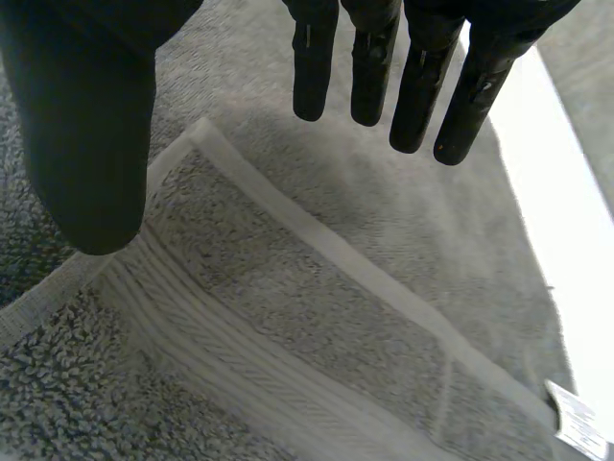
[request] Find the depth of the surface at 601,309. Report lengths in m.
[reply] 0.432
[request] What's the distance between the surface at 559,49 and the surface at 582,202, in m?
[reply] 0.252
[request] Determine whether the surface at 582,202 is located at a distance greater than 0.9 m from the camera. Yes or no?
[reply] No
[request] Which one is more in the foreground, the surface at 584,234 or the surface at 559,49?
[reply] surface at 584,234
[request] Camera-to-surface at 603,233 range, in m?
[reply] 0.507
